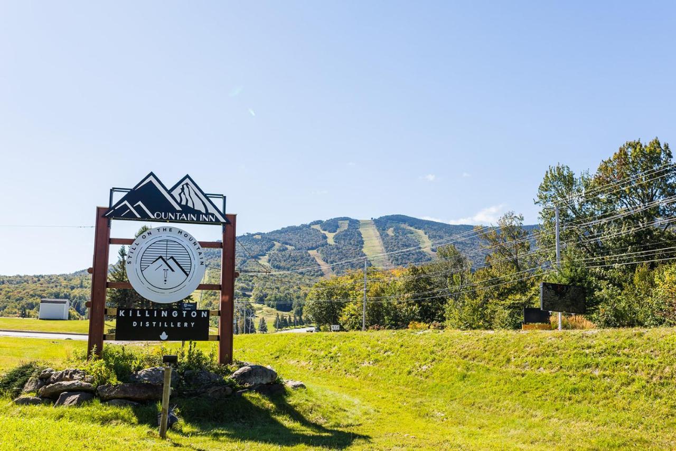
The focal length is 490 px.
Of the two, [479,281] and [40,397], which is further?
[479,281]

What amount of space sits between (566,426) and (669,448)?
2775 millimetres

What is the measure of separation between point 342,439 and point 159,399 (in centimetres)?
514

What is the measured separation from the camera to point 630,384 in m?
17.3

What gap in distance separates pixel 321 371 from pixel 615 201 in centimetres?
4126

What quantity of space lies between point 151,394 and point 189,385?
1.34m

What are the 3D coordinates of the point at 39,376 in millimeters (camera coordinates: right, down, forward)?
(-8281, 4188, 13578)

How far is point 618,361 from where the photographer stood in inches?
734

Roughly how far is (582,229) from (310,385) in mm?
44381

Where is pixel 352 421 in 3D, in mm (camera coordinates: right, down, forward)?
(443, 5980, 14945)

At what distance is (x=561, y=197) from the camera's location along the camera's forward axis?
5719 cm

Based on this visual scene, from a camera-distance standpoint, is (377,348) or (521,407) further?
(377,348)

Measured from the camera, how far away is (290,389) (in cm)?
1662

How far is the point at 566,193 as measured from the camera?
57.0 meters

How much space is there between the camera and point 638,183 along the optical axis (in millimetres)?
50594

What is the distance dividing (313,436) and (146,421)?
166 inches

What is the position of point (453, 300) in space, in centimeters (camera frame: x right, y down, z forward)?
(1503, 970, 6378)

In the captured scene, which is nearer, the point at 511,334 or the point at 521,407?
the point at 521,407

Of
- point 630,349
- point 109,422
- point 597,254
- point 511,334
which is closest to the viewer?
point 109,422

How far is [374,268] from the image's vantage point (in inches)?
3066

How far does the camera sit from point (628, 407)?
52.8 feet

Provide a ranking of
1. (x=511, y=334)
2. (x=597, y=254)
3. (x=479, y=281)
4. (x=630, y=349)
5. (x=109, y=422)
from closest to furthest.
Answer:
(x=109, y=422), (x=630, y=349), (x=511, y=334), (x=597, y=254), (x=479, y=281)

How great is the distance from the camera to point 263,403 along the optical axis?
14922 millimetres
